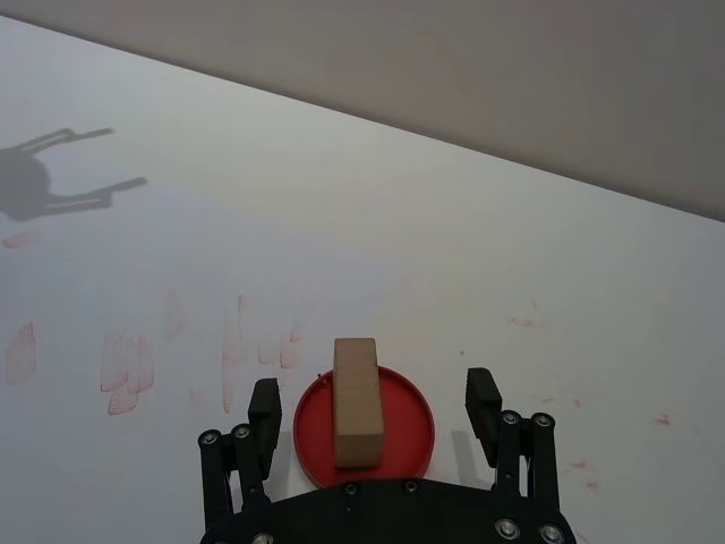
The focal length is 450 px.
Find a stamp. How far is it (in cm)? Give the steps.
Pixel: (357, 399)
Opposite edges: (356, 337), (359, 468)
Size in pixels = sqrt((359 - 356)**2 + (468 - 337)**2) = 131 px
True size ~ 5.4 cm
Distance = focal length * true size / size in pixels = 450 * 5.4 / 131 = 18.5 cm
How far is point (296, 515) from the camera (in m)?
0.103
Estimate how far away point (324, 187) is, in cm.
34.0
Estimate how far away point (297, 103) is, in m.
0.433
